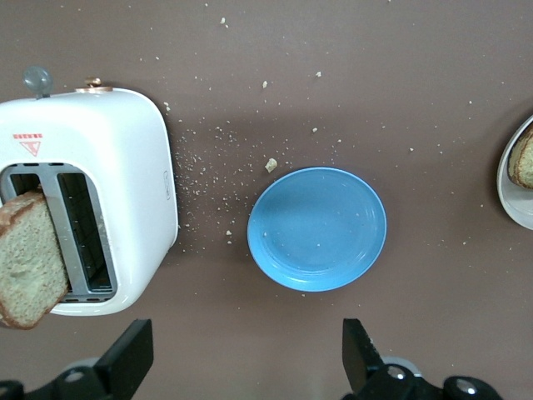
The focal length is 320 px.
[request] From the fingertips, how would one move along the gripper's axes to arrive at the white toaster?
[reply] 13.1 cm left, 9.1 cm up, 12.7 cm forward.
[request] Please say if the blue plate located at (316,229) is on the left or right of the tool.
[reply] Right.
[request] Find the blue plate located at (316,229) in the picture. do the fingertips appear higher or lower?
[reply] Lower.
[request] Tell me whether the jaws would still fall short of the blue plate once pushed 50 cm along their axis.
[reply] No.
